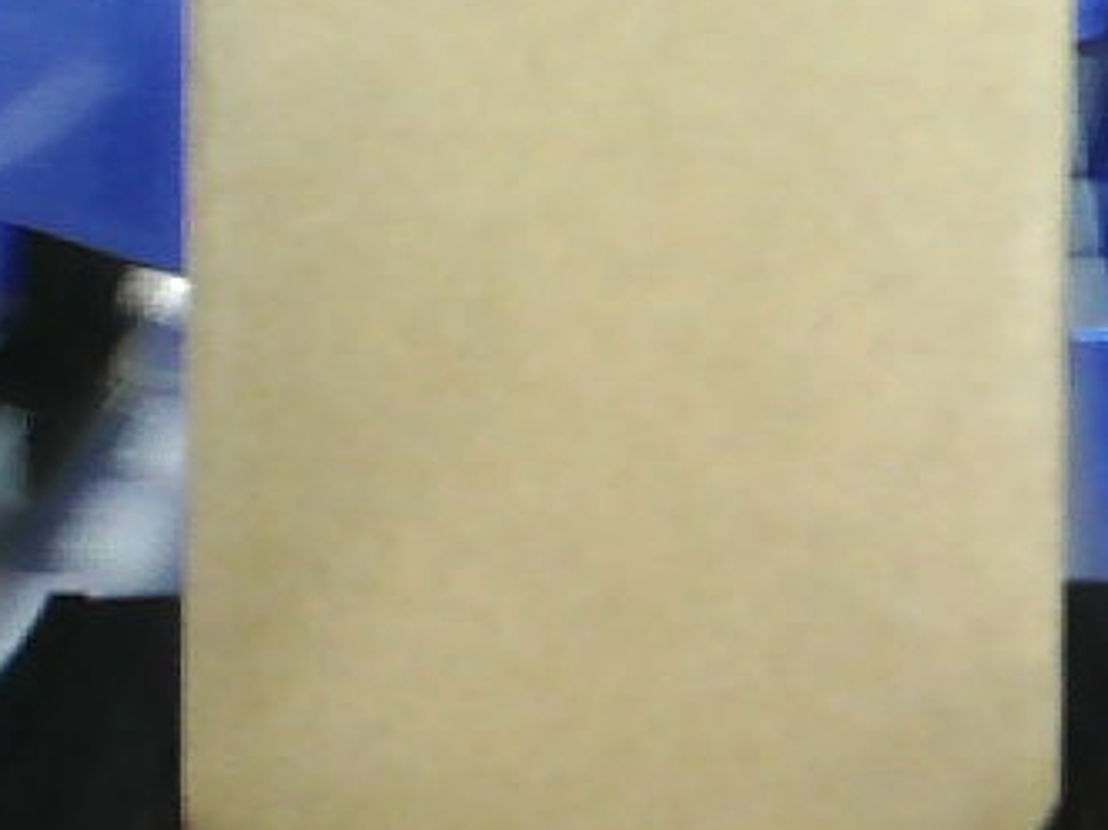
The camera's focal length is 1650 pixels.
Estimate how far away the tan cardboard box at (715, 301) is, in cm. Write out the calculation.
Real span ≈ 4.8 cm
Edges: (195, 301), (1062, 301)
Span in the image = 1062 - 195 = 867 px
Depth = focal length × real span / span in the image = 1650 × 4.8 / 867 = 9.1 cm
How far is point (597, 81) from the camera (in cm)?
9.1
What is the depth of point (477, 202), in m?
0.091
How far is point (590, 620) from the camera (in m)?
0.091
